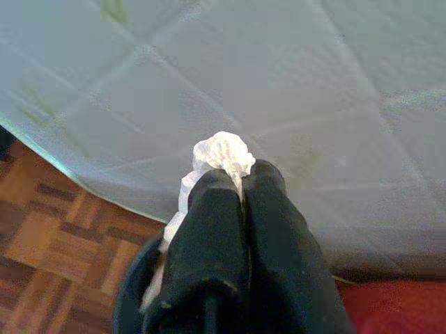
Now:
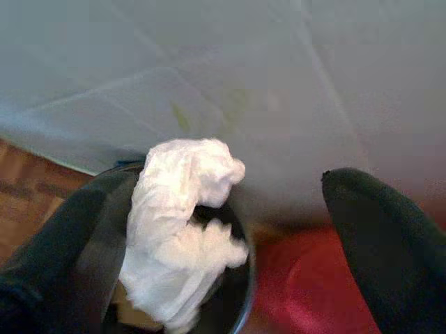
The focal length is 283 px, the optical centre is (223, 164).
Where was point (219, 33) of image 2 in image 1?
[295, 112]
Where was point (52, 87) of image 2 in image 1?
[138, 151]
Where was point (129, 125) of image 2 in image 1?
hidden
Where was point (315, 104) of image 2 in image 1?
[387, 164]
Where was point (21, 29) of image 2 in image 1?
[126, 114]
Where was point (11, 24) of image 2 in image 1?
[119, 111]
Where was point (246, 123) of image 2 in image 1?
[313, 179]
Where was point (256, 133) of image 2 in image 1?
[323, 187]
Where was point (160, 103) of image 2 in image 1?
hidden
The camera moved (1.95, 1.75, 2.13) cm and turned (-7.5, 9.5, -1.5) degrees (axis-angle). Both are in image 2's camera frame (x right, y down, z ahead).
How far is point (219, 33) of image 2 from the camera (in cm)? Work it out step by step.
In image 1: (295, 112)
Lens distortion: small
With the camera's turn undone = (295, 112) rotated by (7.5, -9.5, 1.5) degrees = (250, 76)
Shift in y = 76 - 33 = 43 px
Pixels from centre = 76 - 164 = -88 px
Depth = (focal length * move down - pixels from centre * move ahead) / shift = (283 * 1.75 - (-88) * 2.13) / 43 = (495.25 - (-187.44)) / 43 = 682.69 / 43 = 15.9 cm
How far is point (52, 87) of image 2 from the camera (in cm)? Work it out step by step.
In image 1: (138, 151)
Lens distortion: small
With the camera's turn undone = (138, 151) rotated by (7.5, -9.5, 1.5) degrees = (83, 108)
Shift in x = 83 - 52 = 31 px
Pixels from centre = 83 - 223 = -140 px
Depth = (focal length * move right - pixels from centre * move ahead) / shift = (283 * 1.95 - (-140) * 2.13) / 31 = (551.85 - (-298.2)) / 31 = 850.05 / 31 = 27.4 cm
